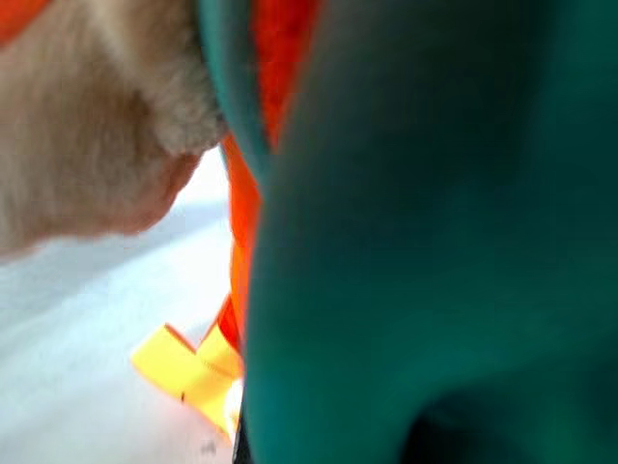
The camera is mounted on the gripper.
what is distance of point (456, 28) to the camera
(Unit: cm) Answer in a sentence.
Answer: Point (456, 28) sits about 4.0cm away.
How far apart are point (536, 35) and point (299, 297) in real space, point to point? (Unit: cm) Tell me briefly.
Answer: Roughly 3.9cm.
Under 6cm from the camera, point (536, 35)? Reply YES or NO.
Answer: YES
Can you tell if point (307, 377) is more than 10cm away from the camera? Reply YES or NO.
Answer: NO
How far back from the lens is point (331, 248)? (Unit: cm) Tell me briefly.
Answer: Around 4.4cm.
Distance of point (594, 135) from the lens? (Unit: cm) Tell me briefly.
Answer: Close to 3.6cm.
